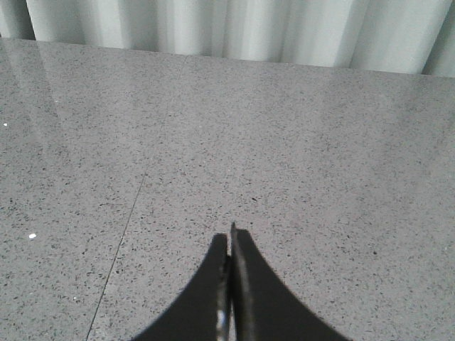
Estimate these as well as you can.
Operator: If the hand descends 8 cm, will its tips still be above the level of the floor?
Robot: yes
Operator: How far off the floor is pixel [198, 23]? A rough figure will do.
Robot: Its height is 5 cm.
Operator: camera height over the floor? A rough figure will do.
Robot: The camera is at 27 cm.
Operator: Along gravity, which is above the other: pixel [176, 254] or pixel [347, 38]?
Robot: It's pixel [347, 38].
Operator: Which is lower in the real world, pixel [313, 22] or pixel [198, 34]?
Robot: It's pixel [198, 34].
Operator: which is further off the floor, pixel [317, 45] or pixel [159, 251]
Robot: It's pixel [317, 45].
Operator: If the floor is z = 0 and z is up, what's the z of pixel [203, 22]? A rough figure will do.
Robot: It's 6 cm up.
